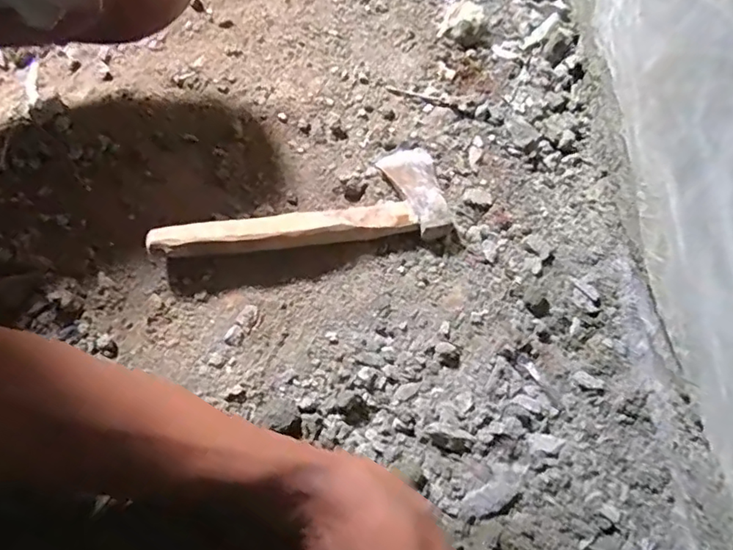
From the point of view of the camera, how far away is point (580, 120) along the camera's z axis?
58.1 cm

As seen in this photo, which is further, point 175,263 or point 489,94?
point 489,94

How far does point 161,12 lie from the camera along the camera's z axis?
49.7 cm

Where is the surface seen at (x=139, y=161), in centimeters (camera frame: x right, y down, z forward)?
(-23.2, -11.5, 55.5)

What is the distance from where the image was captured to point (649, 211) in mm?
447

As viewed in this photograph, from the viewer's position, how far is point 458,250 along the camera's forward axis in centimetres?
53.1

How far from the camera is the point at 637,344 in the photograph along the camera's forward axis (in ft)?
1.608

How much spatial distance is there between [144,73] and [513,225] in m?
0.436

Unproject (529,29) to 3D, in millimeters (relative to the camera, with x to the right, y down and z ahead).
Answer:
(186, -279, 618)

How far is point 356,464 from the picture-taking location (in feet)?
1.219

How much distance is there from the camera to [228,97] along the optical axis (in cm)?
60.1

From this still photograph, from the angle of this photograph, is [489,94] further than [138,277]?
Yes

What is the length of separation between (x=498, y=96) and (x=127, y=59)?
41.8cm

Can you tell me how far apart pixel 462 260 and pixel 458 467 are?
192 millimetres

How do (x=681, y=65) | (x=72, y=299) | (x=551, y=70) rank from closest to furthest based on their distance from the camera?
1. (x=681, y=65)
2. (x=72, y=299)
3. (x=551, y=70)

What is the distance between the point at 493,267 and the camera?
52.2 centimetres

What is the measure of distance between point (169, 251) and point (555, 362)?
0.361 meters

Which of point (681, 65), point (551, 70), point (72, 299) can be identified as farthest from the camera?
point (551, 70)

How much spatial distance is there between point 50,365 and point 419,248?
32.2 centimetres

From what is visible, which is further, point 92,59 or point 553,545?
point 92,59

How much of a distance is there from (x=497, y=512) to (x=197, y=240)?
0.339 metres

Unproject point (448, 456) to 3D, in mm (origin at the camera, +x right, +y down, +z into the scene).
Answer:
(69, 152, 451)

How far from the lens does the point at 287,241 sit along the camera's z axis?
0.498 meters
